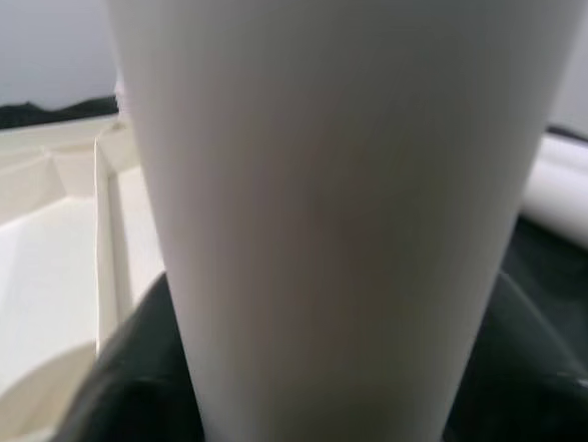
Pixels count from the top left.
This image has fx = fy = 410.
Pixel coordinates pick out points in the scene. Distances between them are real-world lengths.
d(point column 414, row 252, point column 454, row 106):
2 cm
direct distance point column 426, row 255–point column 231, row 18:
3 cm
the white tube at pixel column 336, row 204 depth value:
5 cm
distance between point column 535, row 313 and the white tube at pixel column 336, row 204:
5 cm
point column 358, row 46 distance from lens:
4 cm
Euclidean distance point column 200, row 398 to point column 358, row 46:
5 cm
